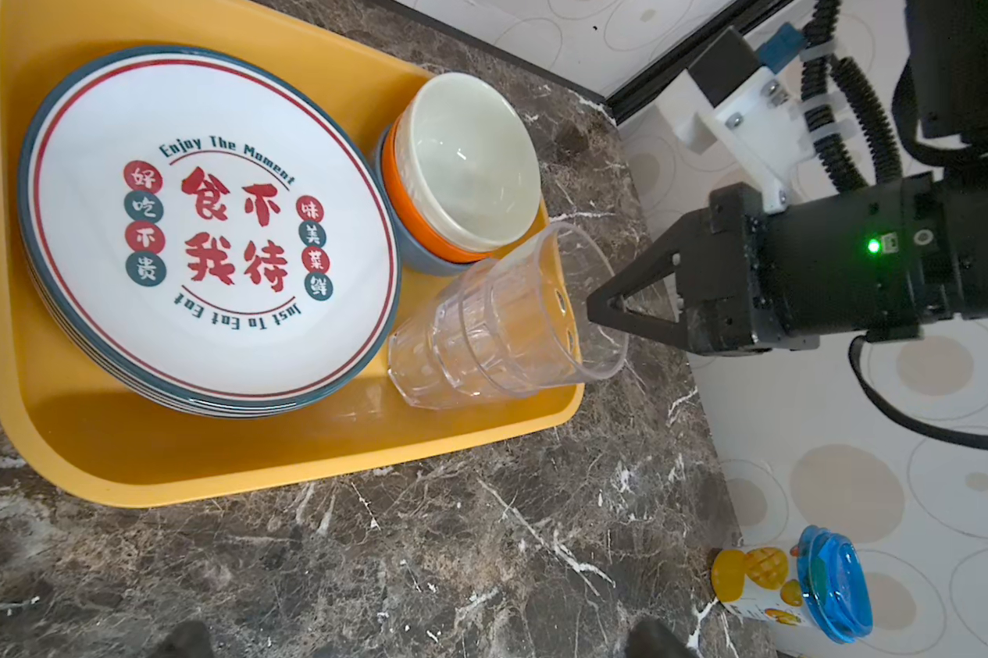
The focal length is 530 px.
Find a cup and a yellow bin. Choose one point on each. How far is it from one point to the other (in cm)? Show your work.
Cup: at (501, 341), depth: about 28.7 cm
Yellow bin: at (75, 3), depth: about 25.6 cm
Difference in the image plane: about 26.3 cm
Depth difference = 28.7 - 25.6 = 3.1 cm
Distance = sqrt(difference in the image plane^2 + depth difference^2) = sqrt(26.3^2 + 3.1^2) = 26.5 cm
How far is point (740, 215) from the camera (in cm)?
21.9
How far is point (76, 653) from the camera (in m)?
0.233
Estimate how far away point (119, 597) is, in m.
0.248
